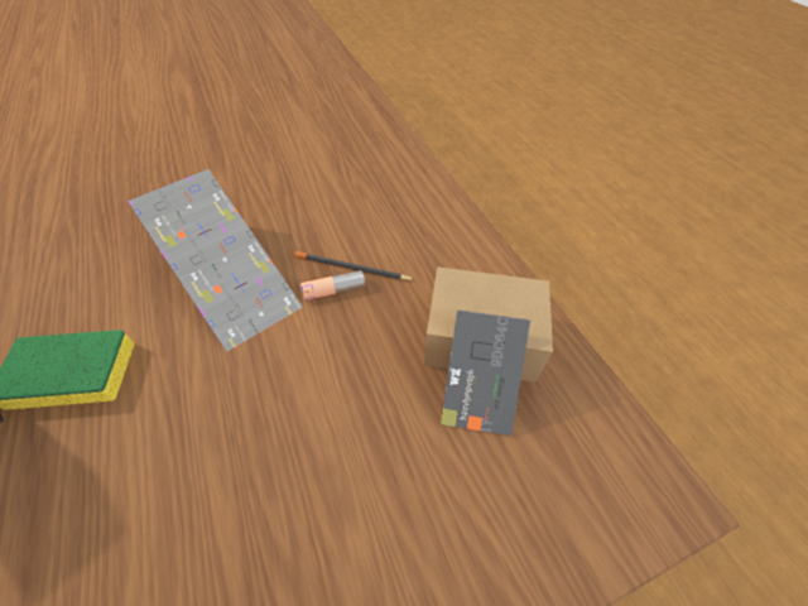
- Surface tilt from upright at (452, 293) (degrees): 90 deg
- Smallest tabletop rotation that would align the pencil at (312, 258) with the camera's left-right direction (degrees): 16 deg
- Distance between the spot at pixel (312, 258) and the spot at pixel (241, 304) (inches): 3.8 inches
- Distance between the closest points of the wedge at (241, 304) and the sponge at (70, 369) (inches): 2.6 inches
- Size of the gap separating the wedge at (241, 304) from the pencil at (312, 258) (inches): 1.2 inches
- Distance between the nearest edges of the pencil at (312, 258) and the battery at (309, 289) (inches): 0.3 inches
